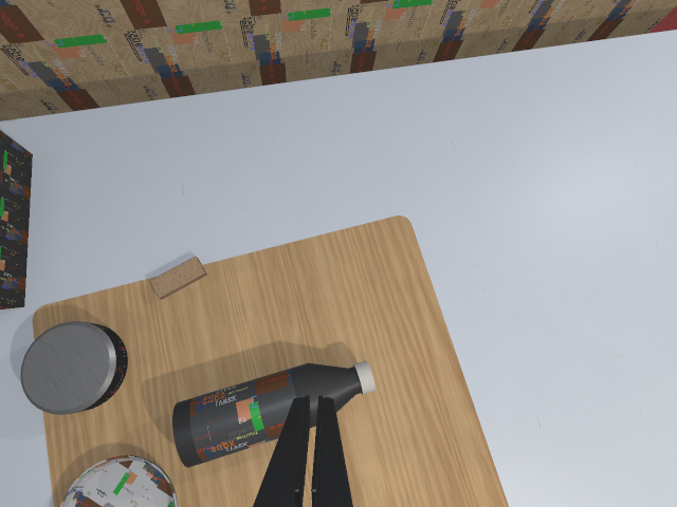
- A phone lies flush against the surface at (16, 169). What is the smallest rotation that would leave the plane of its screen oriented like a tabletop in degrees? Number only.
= 90
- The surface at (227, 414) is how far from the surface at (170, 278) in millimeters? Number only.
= 157
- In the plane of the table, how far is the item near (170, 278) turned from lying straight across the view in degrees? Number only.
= 31
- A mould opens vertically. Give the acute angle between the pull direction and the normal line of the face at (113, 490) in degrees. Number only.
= 0
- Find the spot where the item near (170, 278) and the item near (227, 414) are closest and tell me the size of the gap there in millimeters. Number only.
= 108
